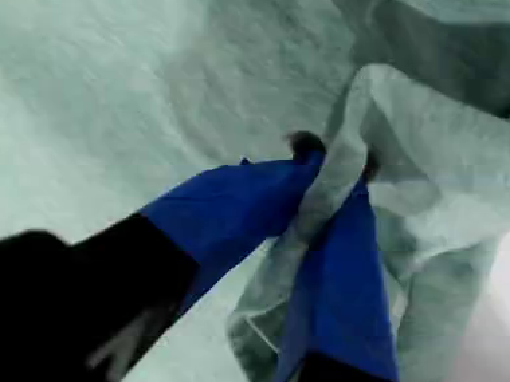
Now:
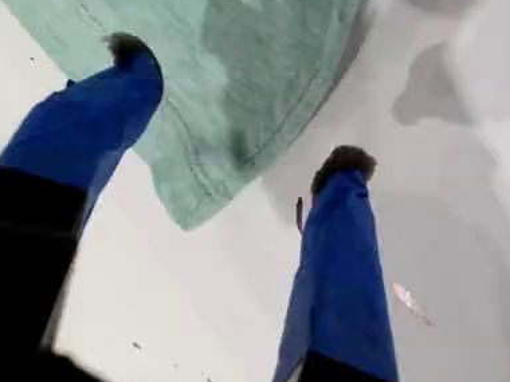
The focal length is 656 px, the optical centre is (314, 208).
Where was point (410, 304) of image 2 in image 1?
out of view
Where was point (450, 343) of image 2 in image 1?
out of view
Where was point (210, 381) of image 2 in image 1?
out of view
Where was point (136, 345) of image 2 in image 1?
out of view
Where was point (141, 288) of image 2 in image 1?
out of view
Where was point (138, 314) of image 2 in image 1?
out of view
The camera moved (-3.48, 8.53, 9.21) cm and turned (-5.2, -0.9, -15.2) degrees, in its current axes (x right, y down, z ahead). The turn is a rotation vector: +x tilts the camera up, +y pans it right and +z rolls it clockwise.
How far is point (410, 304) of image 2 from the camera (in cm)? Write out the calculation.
Same point in image 1: out of view, so can't triangulate
Depth by eye ≈ 18.4 cm
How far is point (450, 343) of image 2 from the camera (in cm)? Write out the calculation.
Same point in image 1: out of view, so can't triangulate
Depth by eye ≈ 18.3 cm
